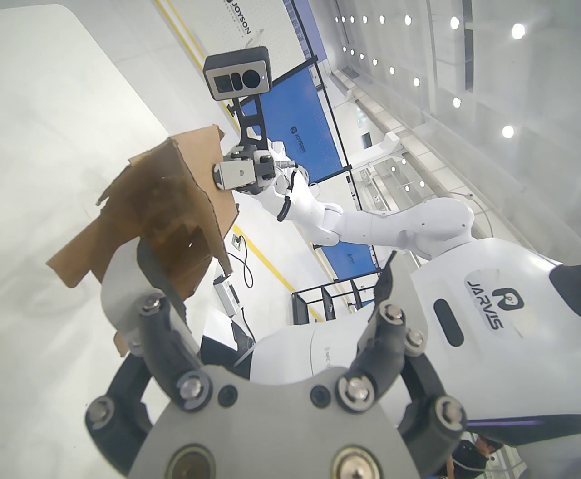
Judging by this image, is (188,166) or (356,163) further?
(356,163)

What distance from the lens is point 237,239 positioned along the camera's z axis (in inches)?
76.28

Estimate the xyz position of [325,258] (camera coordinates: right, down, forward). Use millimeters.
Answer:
(994, 309, 4504)

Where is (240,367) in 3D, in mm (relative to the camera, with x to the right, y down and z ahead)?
(-137, 463, 802)

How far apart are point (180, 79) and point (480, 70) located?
182.43 inches

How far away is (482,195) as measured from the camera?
403.8 cm

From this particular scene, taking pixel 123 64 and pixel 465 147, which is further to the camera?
pixel 465 147

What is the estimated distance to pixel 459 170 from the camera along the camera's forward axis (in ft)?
14.398

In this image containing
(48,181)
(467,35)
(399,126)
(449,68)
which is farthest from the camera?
(399,126)

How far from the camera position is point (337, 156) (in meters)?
3.006

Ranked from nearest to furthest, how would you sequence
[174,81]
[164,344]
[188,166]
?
[164,344] → [188,166] → [174,81]

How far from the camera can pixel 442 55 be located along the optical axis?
12.027 ft

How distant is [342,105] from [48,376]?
6763 millimetres

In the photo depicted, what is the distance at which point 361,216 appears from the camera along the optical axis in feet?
1.660

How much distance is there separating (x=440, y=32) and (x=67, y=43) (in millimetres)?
5665

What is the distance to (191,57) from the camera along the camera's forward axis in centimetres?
221.9

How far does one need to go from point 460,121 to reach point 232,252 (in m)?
5.124

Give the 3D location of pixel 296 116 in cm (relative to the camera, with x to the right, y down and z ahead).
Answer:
(23.3, -158.4, 268.2)

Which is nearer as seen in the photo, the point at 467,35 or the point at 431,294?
the point at 431,294

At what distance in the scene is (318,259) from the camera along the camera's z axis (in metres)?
4.348

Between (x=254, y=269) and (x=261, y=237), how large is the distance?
0.476 m

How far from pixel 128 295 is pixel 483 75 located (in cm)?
543.0

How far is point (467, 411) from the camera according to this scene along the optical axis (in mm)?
257
